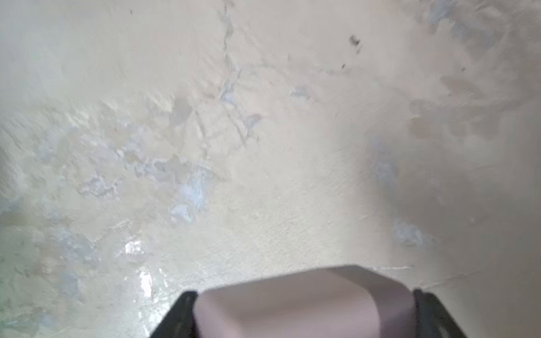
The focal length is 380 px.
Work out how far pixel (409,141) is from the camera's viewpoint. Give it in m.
0.245 metres.
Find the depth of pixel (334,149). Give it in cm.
25.1 centimetres.
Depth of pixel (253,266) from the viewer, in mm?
248 millimetres.
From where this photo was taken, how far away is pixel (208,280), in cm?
25.0 centimetres.
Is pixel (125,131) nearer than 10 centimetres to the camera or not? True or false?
False.
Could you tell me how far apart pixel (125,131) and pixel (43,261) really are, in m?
0.086 metres.
